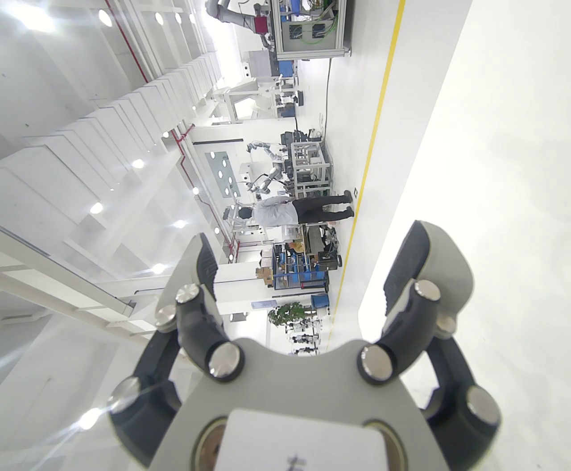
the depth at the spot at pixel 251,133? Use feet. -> 20.6ft from the camera.
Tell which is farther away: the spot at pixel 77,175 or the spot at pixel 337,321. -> The spot at pixel 337,321, it's more distant.
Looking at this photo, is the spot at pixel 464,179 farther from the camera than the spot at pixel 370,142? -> no
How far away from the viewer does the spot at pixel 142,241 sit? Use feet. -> Somewhere near 14.3ft.
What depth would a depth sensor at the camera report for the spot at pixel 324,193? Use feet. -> I'd say 14.3ft.
